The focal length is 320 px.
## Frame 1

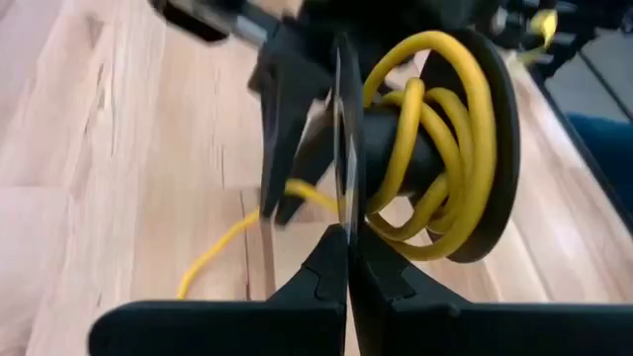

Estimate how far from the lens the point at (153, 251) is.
20.4 cm
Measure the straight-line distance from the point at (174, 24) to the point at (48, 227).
14.6 cm
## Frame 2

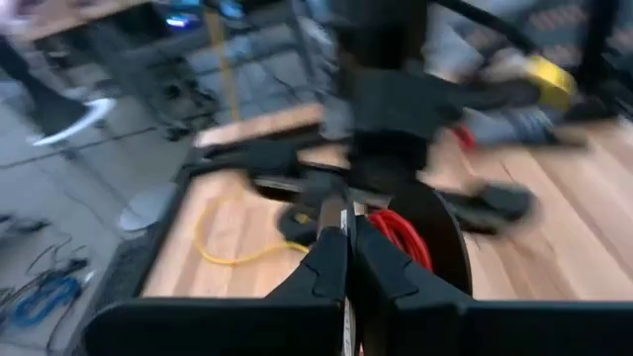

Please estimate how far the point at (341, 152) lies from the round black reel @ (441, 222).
46.6 cm
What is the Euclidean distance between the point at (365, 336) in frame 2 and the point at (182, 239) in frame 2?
51.4 cm
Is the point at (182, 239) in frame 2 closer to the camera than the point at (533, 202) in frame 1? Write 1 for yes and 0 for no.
0
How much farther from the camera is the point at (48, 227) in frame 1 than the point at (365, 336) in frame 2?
11.6 cm
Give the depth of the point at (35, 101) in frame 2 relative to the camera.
139.7 cm
